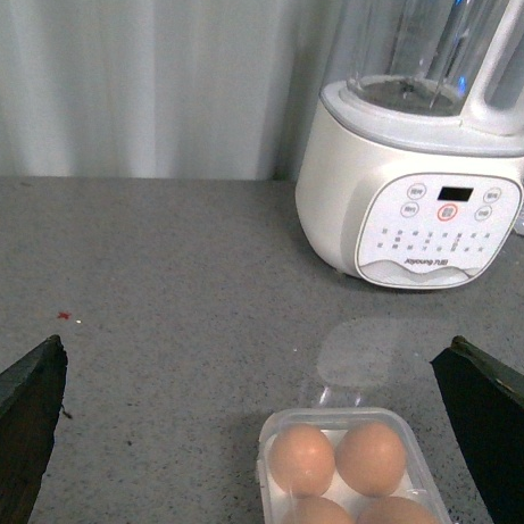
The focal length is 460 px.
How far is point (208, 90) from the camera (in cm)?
62.4
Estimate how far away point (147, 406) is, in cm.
36.4
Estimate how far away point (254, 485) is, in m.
0.317
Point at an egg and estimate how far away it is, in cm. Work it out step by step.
Pixel: (302, 452)
Edges: (270, 463), (333, 457)
Apparent size = √((333 - 270)² + (463 - 457)²) = 63 px
True size ≈ 3.9 cm
Depth = focal length · true size / apparent size = 460 · 3.9 / 63 = 28.5 cm
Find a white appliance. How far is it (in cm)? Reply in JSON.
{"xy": [404, 206], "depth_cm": 43.2}
